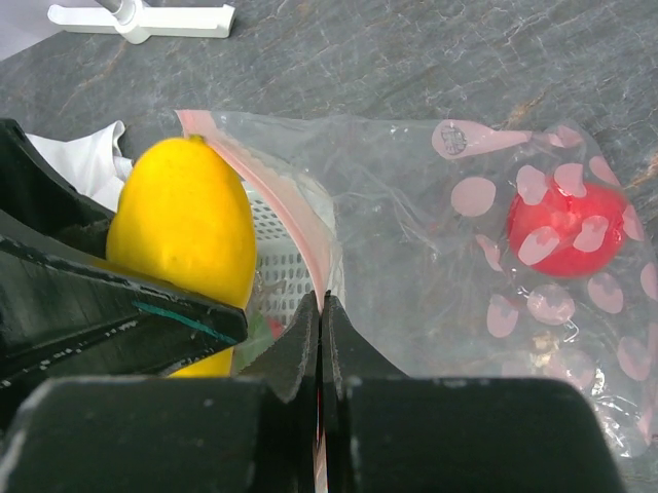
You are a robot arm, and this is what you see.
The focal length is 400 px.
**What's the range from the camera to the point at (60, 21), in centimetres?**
Approximately 62.3 cm.

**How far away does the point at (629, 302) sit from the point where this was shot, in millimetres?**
Estimated at 309 mm.

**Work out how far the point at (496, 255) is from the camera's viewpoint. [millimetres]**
Estimated at 351 mm.

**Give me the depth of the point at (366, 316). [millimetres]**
386 mm or so.

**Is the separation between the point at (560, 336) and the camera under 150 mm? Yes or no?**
No.

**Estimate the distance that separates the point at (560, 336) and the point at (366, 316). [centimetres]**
I'd say 16.5 cm.

